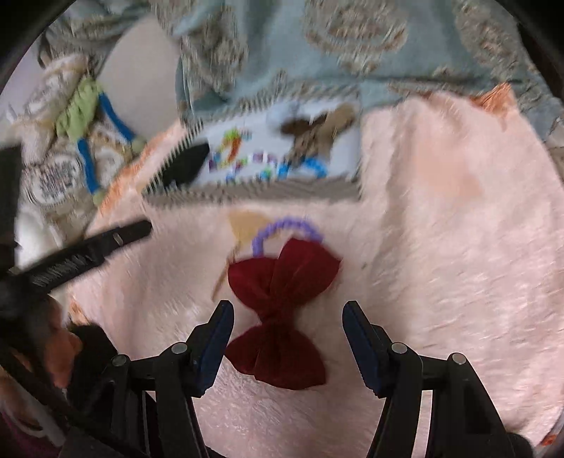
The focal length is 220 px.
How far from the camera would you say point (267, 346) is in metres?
0.132

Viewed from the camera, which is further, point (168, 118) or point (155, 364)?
point (168, 118)

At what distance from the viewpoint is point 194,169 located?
30.8 centimetres

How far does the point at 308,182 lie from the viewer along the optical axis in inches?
7.40

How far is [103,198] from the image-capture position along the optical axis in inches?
19.34

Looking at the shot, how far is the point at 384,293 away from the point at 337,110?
22.5 centimetres

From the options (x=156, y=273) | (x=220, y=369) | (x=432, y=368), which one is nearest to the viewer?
(x=432, y=368)

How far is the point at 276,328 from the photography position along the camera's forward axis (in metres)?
0.143

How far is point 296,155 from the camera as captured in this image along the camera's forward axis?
0.228m

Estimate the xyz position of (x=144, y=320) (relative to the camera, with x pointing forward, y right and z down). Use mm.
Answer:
(203, -161, 81)

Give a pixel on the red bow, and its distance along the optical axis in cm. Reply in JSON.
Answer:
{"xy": [282, 278], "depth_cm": 15.1}

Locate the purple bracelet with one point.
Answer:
(286, 224)

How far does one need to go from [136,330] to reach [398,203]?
30.8 cm

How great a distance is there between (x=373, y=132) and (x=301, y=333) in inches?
10.42

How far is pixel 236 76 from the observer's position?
37.7cm

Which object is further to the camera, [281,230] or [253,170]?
[253,170]

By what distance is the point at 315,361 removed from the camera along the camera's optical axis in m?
0.128

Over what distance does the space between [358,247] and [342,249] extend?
0.013 metres

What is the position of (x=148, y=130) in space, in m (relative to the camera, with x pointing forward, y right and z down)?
(0.622, -0.521, -0.461)
